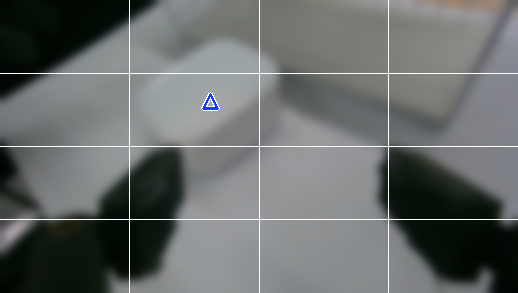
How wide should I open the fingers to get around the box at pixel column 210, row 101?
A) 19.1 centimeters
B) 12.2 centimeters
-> B
